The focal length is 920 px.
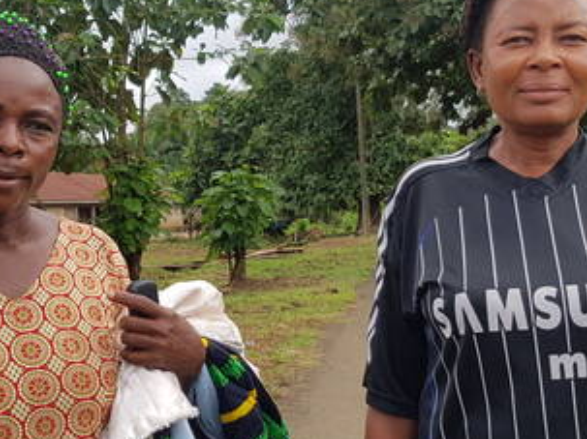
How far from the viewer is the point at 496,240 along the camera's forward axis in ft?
4.98

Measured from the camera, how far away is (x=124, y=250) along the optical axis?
9.48 metres

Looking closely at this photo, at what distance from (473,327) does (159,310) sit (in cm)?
51

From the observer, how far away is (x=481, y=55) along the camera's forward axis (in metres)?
1.68

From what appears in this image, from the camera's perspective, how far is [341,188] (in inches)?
1224

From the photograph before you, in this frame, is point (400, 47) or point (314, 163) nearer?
point (400, 47)

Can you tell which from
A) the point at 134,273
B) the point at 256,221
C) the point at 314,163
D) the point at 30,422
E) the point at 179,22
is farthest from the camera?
the point at 314,163

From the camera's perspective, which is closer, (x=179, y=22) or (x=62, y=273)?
(x=62, y=273)

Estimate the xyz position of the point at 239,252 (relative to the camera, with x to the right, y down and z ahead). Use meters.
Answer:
(-0.94, 0.56, 15.82)

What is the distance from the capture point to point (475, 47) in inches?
67.3

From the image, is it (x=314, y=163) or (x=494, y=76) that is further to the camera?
(x=314, y=163)

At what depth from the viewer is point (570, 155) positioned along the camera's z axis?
63.2 inches

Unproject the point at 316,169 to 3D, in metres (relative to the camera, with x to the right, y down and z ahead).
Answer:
(0.77, -1.70, 31.15)

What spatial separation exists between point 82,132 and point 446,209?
6.26 metres

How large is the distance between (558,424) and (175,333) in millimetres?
627

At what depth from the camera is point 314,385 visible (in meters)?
7.29

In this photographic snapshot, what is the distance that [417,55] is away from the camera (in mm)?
12800

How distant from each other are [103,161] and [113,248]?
754 cm

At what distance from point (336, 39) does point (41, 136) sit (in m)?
13.1

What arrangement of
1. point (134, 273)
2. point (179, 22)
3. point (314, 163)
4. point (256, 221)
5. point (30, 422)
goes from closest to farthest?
point (30, 422), point (179, 22), point (134, 273), point (256, 221), point (314, 163)

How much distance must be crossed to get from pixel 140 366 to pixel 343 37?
41.7 feet

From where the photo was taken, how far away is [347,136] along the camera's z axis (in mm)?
31552

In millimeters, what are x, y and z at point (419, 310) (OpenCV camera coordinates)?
(211, 153, 1564)
